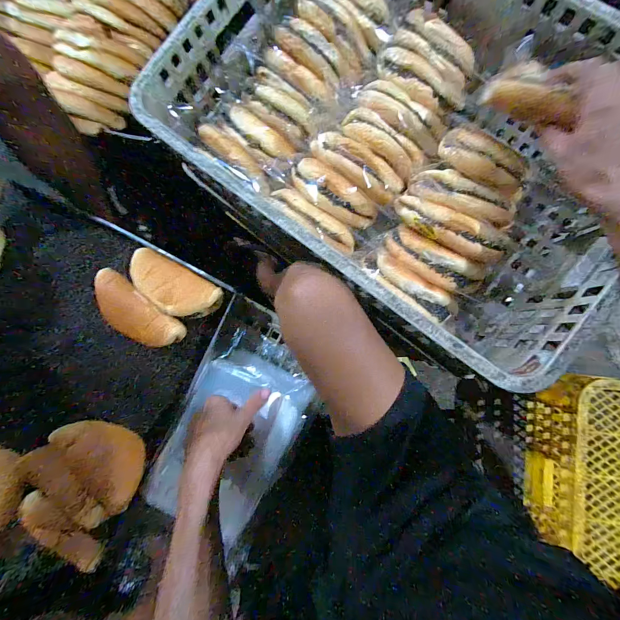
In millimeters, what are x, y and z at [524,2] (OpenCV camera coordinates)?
(266, -381, 368)

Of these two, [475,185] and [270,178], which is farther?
[270,178]

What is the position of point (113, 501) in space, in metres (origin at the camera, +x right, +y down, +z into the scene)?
(-0.277, 0.271, 0.418)

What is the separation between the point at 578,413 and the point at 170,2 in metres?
1.05

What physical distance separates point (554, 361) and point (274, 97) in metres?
0.50

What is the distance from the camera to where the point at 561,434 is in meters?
0.55

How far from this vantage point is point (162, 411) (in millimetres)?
467

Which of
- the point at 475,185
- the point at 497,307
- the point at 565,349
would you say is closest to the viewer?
the point at 565,349

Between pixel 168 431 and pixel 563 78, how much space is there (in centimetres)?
66.5

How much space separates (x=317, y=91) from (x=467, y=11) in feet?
0.75

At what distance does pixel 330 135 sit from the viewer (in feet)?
1.40

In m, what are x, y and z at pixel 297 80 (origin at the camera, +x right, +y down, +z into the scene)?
(-0.019, -0.343, 0.444)

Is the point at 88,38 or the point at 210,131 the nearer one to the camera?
the point at 210,131

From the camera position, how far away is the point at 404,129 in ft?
1.37

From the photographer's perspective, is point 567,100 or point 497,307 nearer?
point 567,100

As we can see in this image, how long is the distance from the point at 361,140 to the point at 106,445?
1.898 feet

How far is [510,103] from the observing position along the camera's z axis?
0.35 metres

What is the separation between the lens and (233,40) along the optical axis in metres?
0.44

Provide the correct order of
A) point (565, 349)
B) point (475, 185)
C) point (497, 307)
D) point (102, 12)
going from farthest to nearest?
point (102, 12), point (497, 307), point (475, 185), point (565, 349)

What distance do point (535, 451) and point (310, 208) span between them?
0.67 m

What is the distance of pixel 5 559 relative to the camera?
19.63 inches

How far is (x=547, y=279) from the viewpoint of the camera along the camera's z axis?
41.6 centimetres

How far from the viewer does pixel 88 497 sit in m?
0.42
